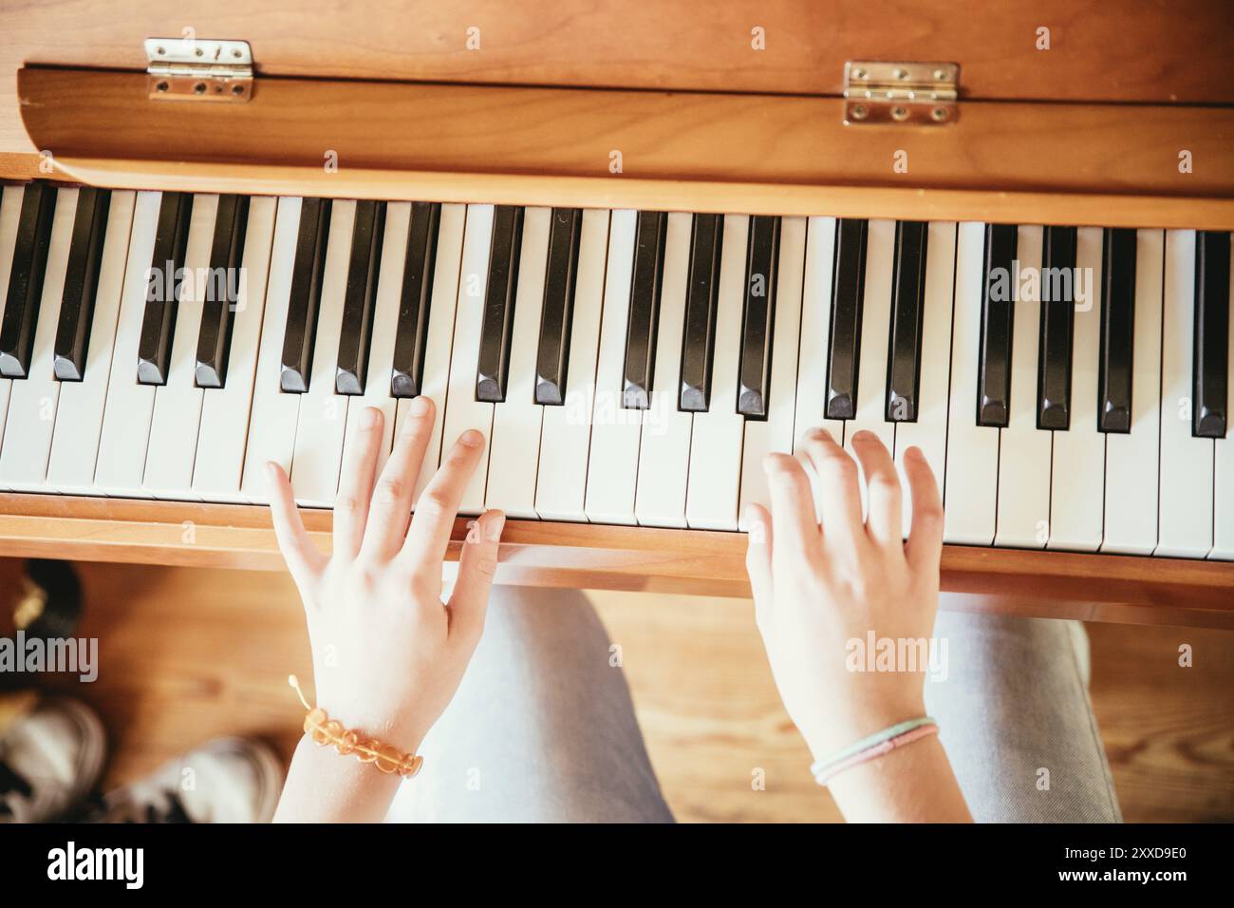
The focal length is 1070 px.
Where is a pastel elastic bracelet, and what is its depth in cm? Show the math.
Position in the image: (874, 747)
Endpoints: (811, 773), (936, 722)
Size in pixels = √((936 - 811)² + (773 - 722)²) = 135 px
Actual size ≈ 5.9 cm
Distance = focal length · actual size / size in pixels = 1070 · 5.9 / 135 = 46.8 cm
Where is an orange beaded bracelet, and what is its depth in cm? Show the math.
Position in the image: (356, 742)
Endpoints: (288, 682), (414, 775)
Size in pixels = √((414 - 288)² + (775 - 682)²) = 157 px
Actual size ≈ 7.2 cm
Distance = focal length · actual size / size in pixels = 1070 · 7.2 / 157 = 49.1 cm
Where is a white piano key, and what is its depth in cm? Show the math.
Position in the image: (1176, 415)
Endpoints: (1176, 230), (1186, 556)
Size in pixels = √((1186 - 1176)² + (556 - 230)²) = 326 px
Actual size ≈ 15.1 cm
Distance = focal length · actual size / size in pixels = 1070 · 15.1 / 326 = 49.6 cm
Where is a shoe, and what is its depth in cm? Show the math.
Position in the image: (202, 787)
Endpoints: (89, 817), (282, 769)
Size in pixels = √((282 - 89)² + (817 - 769)²) = 199 px
Actual size ≈ 13.4 cm
Distance = focal length · actual size / size in pixels = 1070 · 13.4 / 199 = 72.1 cm
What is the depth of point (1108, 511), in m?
0.494
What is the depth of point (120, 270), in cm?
53.6
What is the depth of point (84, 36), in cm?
51.2
